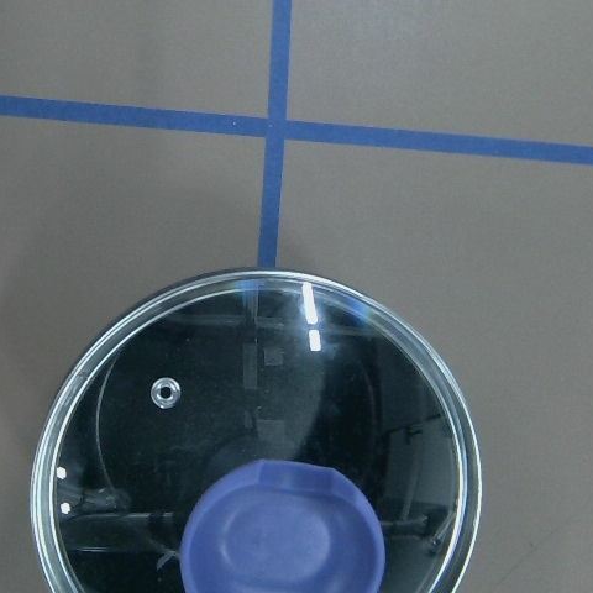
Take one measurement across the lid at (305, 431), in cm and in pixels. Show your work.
Physical size ~ 16.8 cm
Endpoints: (45, 431), (472, 431)
Apparent size = 472 - 45 = 427 px
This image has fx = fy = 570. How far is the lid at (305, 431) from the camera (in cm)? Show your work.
Depth = focal length * physical size / apparent size = 570 * 16.8 / 427 = 22.4 cm
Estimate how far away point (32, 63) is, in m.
0.29
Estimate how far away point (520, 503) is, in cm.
32.6
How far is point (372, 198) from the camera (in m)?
0.31
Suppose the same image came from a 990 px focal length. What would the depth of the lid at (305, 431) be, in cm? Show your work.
Depth = focal length * physical size / apparent size = 990 * 16.8 / 427 = 39.0 cm
